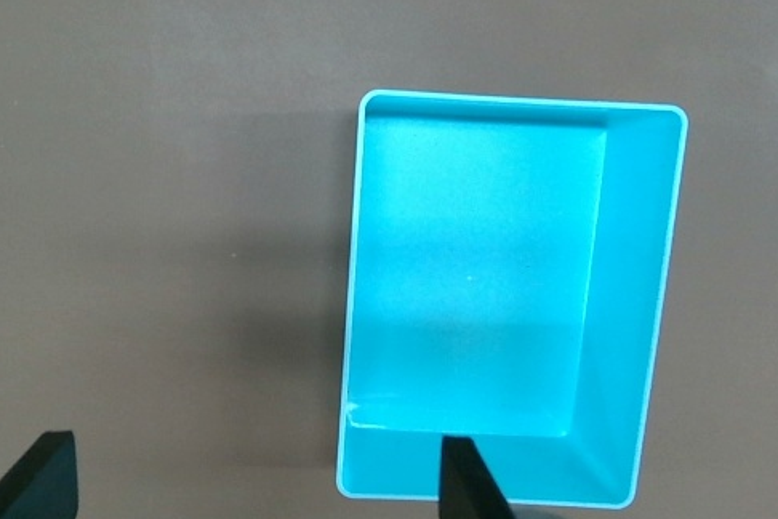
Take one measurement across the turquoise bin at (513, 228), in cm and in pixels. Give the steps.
Physical size ~ 25.1 cm
Edge pixels: (349, 291), (659, 310)
Apparent size = sqrt((659 - 349)**2 + (310 - 291)**2) = 311 px
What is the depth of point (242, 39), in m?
0.535
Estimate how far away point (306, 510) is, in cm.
59.6
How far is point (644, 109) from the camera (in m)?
0.450
